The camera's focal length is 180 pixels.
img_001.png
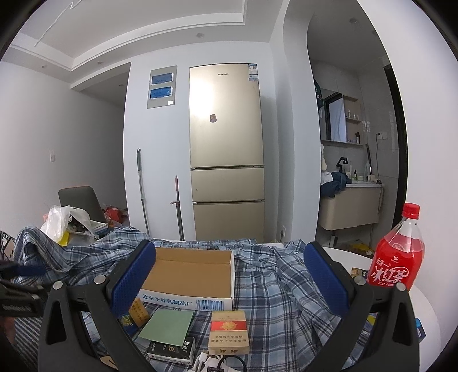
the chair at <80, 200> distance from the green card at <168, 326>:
108.5 cm
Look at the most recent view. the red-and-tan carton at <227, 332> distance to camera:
19.4 cm
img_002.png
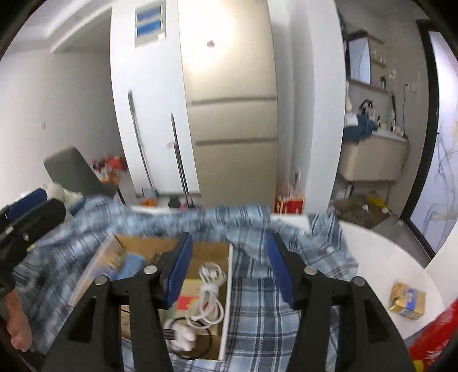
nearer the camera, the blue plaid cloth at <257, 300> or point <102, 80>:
The blue plaid cloth at <257, 300>
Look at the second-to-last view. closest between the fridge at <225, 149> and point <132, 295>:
Point <132, 295>
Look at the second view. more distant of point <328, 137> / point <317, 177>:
Point <317, 177>
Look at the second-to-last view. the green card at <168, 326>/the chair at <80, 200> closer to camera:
The green card
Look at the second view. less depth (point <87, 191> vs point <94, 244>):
Point <94, 244>
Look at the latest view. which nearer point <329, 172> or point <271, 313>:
Point <271, 313>
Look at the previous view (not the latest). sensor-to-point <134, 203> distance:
179.7 cm
